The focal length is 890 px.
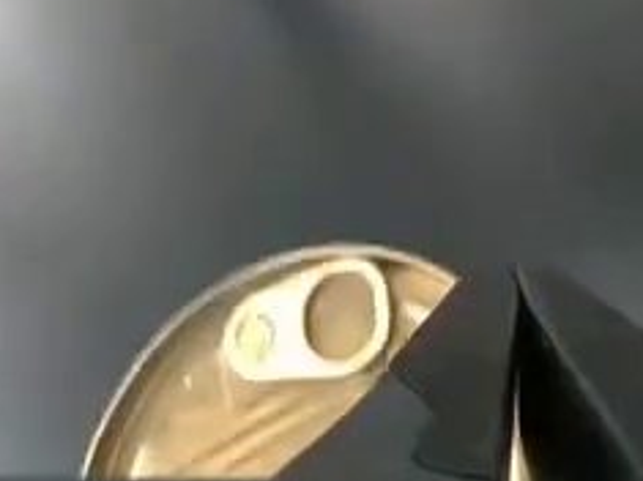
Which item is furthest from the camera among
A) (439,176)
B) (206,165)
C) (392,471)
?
(206,165)

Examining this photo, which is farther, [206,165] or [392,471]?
[206,165]

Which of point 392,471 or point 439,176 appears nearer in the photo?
point 392,471

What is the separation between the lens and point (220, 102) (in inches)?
9.54

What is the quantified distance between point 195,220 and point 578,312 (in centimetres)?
15.1

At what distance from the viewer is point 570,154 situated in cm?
18.5

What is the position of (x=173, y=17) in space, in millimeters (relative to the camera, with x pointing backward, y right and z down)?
(-268, -43, -67)

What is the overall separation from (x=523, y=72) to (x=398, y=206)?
0.141 feet

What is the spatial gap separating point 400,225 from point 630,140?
0.175 ft

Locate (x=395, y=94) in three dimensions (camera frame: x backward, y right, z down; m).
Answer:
(-0.215, 0.018, -0.036)

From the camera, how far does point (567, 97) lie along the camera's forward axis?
0.628ft

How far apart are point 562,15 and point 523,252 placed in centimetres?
6.2

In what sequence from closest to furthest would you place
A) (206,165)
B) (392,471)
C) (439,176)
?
(392,471)
(439,176)
(206,165)

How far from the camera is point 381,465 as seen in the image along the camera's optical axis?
61mm

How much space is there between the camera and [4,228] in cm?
25.9

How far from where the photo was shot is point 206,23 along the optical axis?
0.26 m

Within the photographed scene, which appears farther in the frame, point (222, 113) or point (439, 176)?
point (222, 113)

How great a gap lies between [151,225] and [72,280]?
2.5 centimetres

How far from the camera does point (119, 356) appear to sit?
0.719 feet

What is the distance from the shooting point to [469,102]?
20.4cm

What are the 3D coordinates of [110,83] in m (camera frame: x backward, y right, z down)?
(-0.267, -0.061, -0.047)

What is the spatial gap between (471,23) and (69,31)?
139mm

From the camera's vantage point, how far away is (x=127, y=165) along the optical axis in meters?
0.25
